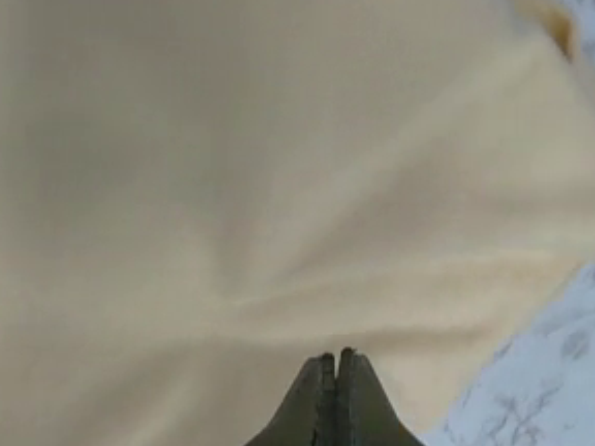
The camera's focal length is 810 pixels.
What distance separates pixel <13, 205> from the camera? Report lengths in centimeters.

around 19.8 cm

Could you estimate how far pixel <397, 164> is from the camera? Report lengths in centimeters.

around 18.2 cm

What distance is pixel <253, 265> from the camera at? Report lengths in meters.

around 0.195 m

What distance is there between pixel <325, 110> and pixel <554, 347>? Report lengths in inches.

around 6.2 in

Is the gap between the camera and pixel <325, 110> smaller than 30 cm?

yes

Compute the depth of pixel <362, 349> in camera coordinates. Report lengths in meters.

around 0.210 m

